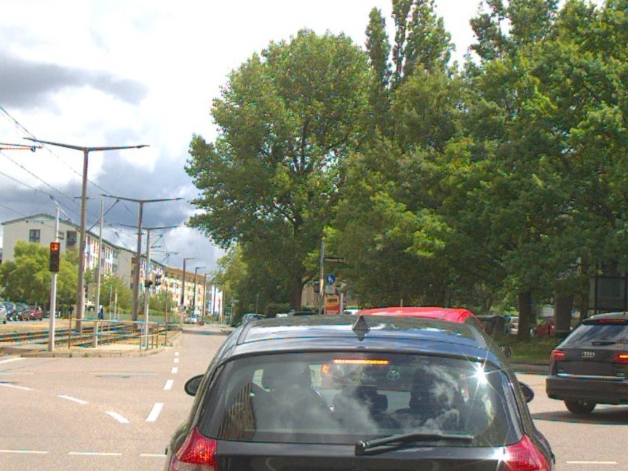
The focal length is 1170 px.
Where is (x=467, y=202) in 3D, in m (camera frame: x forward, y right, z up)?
(44.68, 5.83, 1.20)

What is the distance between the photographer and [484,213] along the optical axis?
43109mm

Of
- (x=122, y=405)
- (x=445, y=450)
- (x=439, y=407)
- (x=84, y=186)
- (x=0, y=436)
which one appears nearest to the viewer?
(x=445, y=450)

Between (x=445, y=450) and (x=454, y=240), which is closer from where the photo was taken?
(x=445, y=450)

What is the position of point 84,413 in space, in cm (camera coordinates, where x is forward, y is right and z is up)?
(1529, -300, -223)

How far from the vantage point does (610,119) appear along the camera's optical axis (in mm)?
35807

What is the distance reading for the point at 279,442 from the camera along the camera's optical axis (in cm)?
416

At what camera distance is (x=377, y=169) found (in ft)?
171

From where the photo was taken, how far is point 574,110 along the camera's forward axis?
43.9m

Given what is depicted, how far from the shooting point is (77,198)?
62.9m

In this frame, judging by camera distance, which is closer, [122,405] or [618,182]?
[122,405]

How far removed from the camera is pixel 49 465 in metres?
10.5

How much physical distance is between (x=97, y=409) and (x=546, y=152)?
25.4 m

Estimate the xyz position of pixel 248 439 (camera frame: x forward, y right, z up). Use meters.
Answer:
(4.25, -0.24, -0.71)

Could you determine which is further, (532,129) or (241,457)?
(532,129)

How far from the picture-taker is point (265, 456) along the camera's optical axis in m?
4.15

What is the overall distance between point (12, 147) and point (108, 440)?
22.6m

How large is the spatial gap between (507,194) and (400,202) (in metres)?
4.28

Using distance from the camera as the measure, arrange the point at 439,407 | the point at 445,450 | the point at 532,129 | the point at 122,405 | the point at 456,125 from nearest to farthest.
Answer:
the point at 445,450 → the point at 439,407 → the point at 122,405 → the point at 532,129 → the point at 456,125

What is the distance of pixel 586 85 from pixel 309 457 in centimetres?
3732

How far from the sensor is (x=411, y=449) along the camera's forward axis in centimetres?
405

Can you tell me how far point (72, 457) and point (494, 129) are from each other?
39.5 m

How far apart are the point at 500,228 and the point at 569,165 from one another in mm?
4248
